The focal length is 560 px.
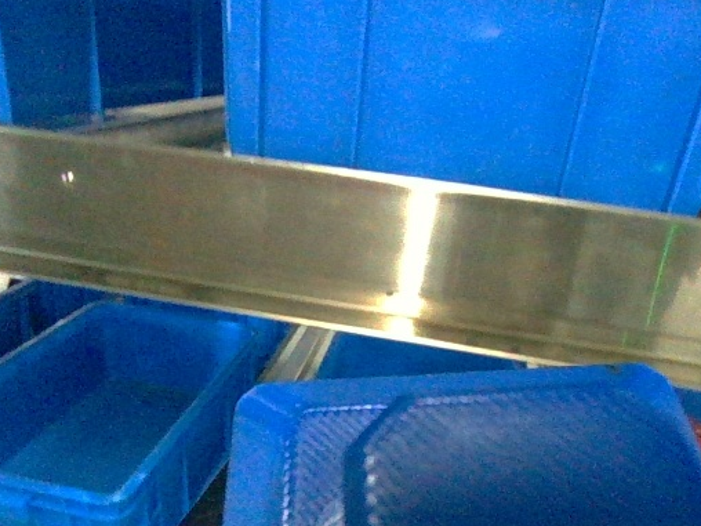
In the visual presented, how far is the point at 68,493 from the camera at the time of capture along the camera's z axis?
601 mm

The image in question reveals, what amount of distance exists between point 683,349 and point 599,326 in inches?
2.04

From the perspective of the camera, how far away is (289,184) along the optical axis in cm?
32.4

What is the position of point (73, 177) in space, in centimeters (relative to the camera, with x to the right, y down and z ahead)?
(-17.0, -5.2, 35.5)

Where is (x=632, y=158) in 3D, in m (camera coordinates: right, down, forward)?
(0.169, -0.063, 0.332)

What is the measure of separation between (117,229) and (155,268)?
3.2 centimetres

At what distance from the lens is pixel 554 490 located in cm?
7.2

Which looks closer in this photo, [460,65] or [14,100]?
[460,65]

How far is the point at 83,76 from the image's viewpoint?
1.506 feet

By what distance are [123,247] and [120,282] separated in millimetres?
24

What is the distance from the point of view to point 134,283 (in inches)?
14.47

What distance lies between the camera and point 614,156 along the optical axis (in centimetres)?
33.4

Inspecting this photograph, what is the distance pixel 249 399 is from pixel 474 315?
0.258 metres

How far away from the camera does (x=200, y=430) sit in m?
0.757

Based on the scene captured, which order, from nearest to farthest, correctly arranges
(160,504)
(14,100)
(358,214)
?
(358,214) → (14,100) → (160,504)

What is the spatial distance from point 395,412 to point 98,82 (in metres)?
0.480

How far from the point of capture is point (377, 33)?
34.1 cm

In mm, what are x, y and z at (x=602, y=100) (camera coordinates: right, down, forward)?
(146, -95, 325)

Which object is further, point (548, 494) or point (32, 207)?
point (32, 207)

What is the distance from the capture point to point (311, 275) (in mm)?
345

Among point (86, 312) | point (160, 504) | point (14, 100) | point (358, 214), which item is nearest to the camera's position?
point (358, 214)

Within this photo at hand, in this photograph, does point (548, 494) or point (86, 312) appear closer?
point (548, 494)

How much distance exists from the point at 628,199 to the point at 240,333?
76.5 cm
